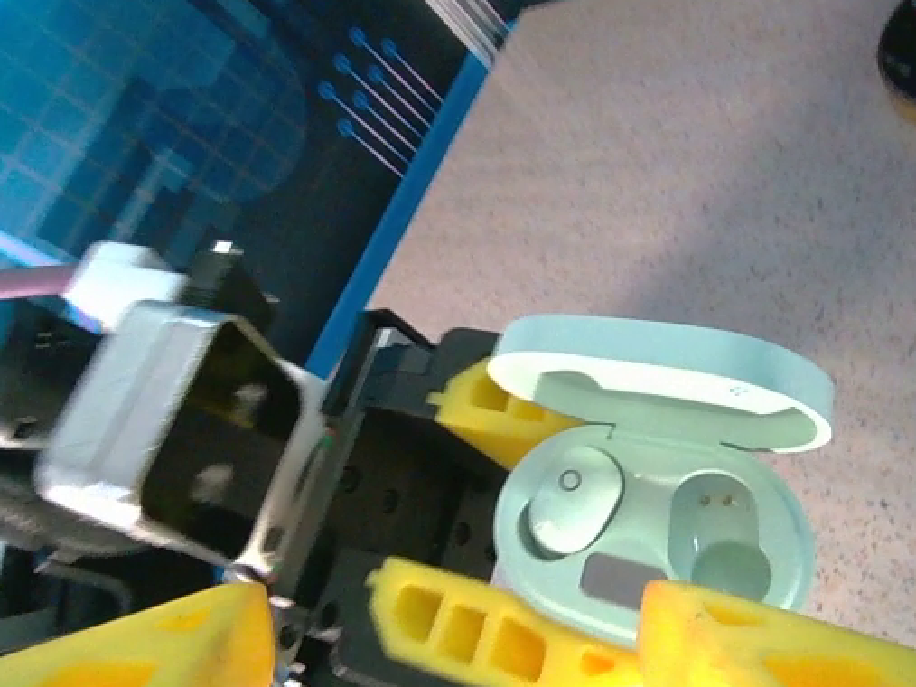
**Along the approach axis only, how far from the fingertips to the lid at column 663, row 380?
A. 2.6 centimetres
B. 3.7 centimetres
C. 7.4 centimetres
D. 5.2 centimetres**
B

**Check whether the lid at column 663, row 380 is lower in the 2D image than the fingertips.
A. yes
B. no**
B

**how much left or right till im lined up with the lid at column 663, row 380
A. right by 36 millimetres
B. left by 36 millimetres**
A

